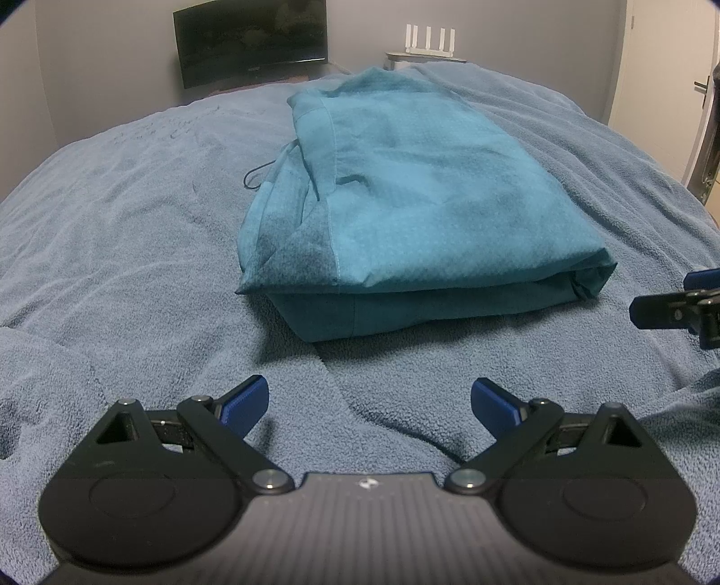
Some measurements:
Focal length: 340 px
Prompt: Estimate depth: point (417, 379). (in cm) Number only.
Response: 21.4

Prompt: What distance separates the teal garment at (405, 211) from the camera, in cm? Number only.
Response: 22.1

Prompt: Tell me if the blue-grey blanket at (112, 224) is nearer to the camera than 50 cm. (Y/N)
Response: Y

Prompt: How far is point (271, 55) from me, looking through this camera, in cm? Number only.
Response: 128.1

